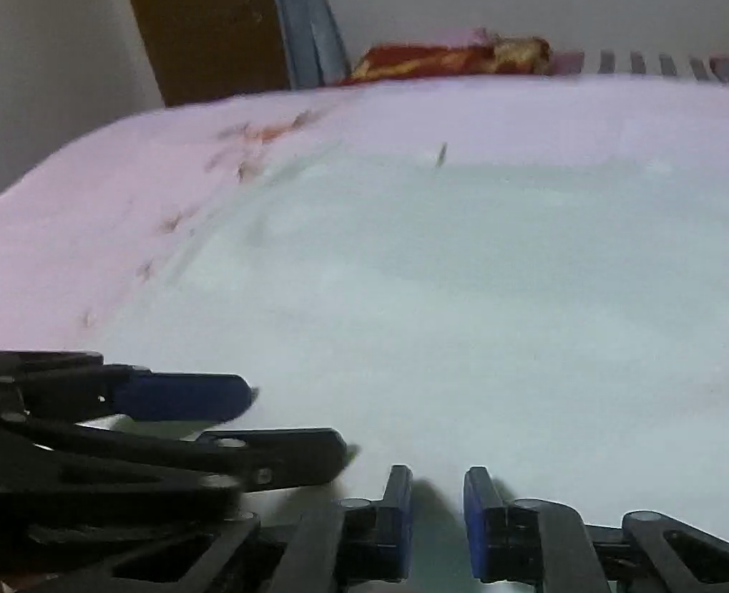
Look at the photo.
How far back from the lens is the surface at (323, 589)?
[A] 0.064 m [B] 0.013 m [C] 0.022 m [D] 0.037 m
A
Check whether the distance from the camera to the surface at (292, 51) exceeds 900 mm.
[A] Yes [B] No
A
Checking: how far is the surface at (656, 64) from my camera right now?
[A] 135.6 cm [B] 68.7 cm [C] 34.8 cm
A
